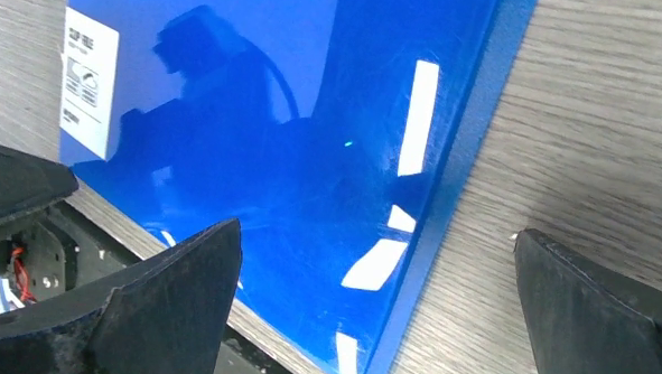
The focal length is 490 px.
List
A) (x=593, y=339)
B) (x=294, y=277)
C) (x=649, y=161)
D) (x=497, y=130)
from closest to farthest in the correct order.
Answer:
(x=593, y=339), (x=649, y=161), (x=497, y=130), (x=294, y=277)

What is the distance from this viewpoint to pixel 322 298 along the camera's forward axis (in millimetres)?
210

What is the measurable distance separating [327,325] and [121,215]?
0.174 metres

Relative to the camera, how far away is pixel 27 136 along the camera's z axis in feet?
1.307

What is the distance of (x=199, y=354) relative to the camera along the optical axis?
0.123 m

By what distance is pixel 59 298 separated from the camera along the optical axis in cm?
9.3

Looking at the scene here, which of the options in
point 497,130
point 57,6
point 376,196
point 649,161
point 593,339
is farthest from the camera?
point 57,6

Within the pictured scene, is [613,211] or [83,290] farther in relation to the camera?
[613,211]

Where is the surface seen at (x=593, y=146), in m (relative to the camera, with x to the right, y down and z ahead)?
(0.074, -0.012, 0.130)

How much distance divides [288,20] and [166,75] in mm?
92

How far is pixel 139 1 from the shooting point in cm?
26.6

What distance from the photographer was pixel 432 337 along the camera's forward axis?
0.176 metres

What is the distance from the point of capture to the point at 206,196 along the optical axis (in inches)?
9.98

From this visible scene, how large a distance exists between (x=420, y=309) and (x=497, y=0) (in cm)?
11.0

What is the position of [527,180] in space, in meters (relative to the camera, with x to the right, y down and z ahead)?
(0.061, -0.002, 0.144)

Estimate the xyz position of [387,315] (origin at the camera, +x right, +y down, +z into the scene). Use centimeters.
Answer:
(2.2, 5.0, 18.8)

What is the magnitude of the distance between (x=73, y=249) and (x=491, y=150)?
0.318m

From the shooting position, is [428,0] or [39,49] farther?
[39,49]

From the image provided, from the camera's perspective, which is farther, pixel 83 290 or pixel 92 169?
pixel 92 169

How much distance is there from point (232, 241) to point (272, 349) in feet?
0.360

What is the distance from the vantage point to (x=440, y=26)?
154 millimetres

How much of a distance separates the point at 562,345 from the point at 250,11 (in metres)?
0.178

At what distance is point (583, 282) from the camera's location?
0.094 m
